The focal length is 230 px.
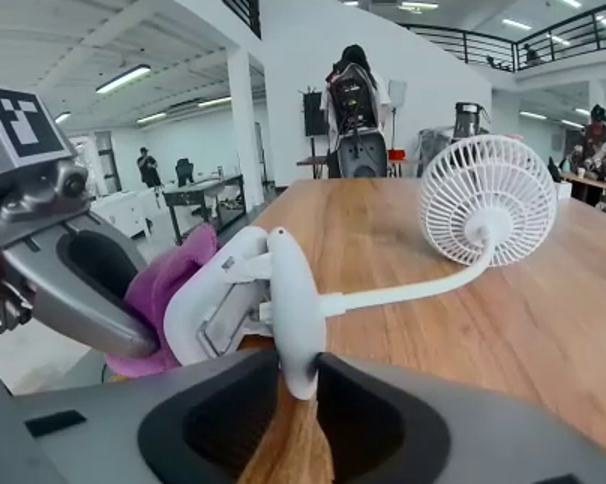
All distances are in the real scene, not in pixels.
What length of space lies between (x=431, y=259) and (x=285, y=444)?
0.794 ft

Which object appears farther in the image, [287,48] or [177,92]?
[177,92]

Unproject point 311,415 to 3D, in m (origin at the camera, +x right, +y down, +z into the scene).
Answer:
(0.005, 0.103, 0.115)

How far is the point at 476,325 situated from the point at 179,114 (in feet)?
18.731

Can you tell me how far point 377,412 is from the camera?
0.209 ft

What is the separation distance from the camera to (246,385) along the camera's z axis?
8.0cm

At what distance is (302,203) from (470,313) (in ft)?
1.360

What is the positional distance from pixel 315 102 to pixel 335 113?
2.171 m

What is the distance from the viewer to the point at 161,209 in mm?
3601

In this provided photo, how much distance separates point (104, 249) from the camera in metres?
0.132

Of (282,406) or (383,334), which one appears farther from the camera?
(383,334)

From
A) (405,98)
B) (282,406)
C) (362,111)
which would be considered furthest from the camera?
(405,98)

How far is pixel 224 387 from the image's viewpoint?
0.224 feet

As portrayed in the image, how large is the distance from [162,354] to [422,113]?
3789 mm

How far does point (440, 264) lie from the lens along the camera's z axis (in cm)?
24.3

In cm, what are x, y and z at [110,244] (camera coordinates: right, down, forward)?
(-14.1, 0.3, 13.6)

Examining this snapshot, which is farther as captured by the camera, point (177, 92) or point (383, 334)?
point (177, 92)

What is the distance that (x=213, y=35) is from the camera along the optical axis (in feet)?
6.430

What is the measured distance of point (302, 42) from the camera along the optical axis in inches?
107.30

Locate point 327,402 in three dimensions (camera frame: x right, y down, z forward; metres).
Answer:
(0.012, 0.075, 0.093)

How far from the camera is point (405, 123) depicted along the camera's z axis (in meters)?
2.920

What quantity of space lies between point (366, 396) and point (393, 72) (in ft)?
12.521

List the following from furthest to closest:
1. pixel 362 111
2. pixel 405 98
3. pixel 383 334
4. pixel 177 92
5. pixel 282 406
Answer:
1. pixel 177 92
2. pixel 405 98
3. pixel 362 111
4. pixel 383 334
5. pixel 282 406
